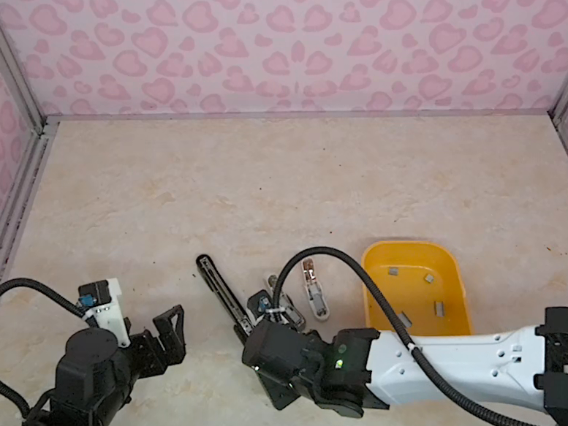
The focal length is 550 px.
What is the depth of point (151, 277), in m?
0.985
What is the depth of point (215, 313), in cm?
93.7
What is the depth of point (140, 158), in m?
1.170
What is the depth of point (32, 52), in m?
1.135
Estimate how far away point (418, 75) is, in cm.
119.6
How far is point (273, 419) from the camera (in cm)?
82.8
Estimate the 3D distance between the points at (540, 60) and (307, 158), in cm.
53.9
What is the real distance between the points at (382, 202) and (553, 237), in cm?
32.1
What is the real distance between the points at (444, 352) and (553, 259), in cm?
59.2
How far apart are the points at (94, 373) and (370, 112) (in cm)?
86.6
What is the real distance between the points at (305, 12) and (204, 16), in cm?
19.9
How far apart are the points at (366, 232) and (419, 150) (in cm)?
25.4
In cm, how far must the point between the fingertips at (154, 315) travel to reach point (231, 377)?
16.8
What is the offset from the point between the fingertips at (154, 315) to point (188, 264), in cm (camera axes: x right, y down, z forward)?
2.4, -4.2, 18.5
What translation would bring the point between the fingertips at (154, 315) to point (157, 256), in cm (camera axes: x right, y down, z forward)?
-3.7, -5.4, 19.8
